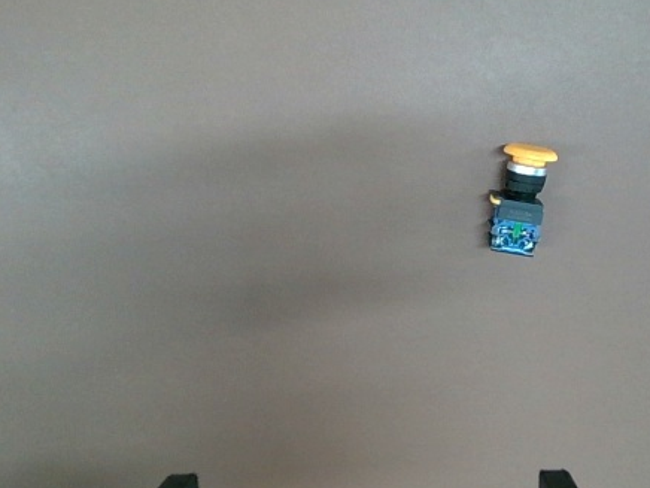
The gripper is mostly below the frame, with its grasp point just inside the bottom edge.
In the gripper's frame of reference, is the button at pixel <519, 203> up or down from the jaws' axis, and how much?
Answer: up by 79 millimeters
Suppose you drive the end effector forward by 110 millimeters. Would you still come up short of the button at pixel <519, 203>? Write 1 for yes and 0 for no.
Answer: 1
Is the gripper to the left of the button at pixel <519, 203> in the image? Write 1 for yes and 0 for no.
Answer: 1
